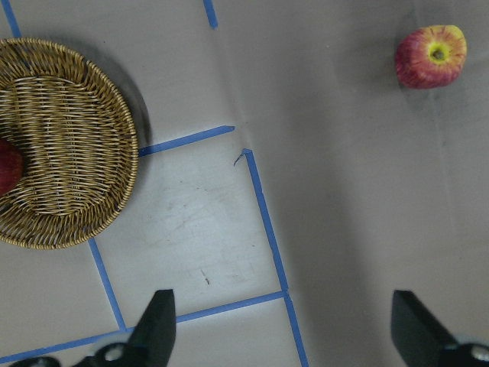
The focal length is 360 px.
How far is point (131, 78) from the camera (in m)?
0.44
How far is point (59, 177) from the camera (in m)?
0.46
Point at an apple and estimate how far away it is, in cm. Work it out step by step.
Position in the image: (430, 55)
Edges: (430, 26), (430, 87)
Apparent span = 87 − 26 = 61 px
Actual span ≈ 6.2 cm
Depth = focal length × actual span ÷ apparent span = 360 × 6.2 ÷ 61 = 36.6 cm
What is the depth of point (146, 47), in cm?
42.8
